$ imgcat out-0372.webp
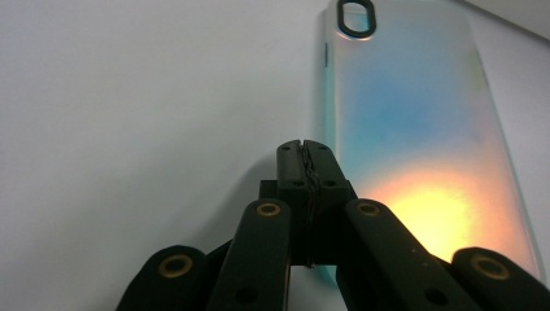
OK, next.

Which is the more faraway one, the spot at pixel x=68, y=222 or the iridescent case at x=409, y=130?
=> iridescent case at x=409, y=130
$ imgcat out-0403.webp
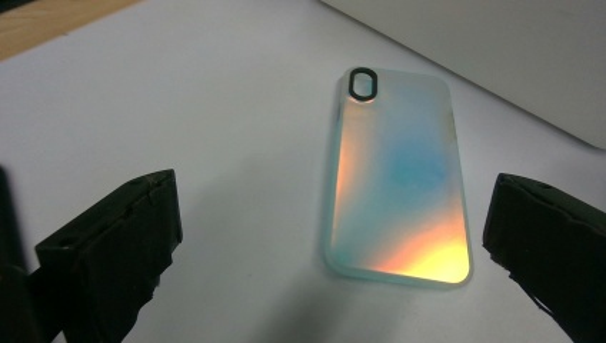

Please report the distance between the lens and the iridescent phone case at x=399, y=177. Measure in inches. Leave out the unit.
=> 7.3
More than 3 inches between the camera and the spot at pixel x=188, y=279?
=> yep
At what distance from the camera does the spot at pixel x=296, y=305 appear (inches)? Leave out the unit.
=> 5.8
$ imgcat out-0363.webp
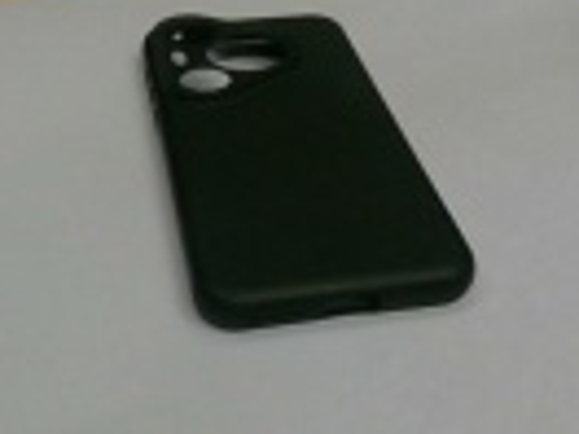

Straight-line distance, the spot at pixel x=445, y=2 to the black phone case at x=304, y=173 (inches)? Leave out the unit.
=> 6.3
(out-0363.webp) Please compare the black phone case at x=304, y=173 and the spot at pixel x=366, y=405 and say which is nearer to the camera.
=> spot at pixel x=366, y=405
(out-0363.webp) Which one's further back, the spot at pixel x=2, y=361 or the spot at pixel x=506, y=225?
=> spot at pixel x=506, y=225
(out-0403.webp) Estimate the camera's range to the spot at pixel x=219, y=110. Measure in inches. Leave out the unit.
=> 8.0
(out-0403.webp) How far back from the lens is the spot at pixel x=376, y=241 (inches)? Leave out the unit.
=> 6.5
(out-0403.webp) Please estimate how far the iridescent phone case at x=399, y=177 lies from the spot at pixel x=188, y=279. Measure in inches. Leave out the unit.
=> 5.0
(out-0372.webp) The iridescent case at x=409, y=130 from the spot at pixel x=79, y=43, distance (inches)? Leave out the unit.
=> 6.5
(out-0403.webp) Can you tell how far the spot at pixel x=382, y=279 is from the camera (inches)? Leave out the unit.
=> 6.1
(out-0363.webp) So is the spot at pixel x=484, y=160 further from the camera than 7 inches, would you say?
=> yep
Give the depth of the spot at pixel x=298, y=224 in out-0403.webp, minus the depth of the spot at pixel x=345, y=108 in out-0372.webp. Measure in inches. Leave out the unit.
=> 1.5
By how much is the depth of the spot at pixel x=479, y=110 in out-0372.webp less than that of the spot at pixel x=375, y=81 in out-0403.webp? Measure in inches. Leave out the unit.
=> 3.4
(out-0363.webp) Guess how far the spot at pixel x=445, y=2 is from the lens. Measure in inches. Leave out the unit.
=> 16.4
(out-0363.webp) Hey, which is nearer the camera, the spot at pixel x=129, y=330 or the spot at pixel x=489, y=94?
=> spot at pixel x=129, y=330
